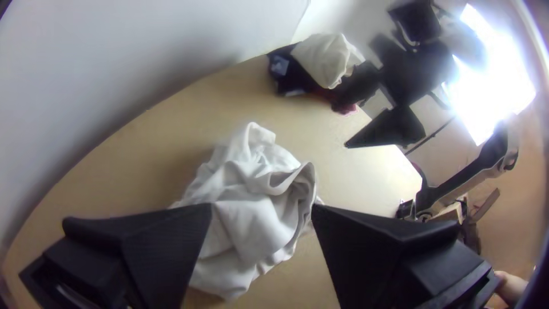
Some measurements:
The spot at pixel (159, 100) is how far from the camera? 55.0 cm.
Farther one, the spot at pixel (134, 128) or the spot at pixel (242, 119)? The spot at pixel (242, 119).
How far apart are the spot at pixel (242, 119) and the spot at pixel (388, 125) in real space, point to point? 31.9 cm.
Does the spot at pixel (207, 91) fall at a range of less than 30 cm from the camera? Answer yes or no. No.
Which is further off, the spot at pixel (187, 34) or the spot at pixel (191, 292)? The spot at pixel (187, 34).
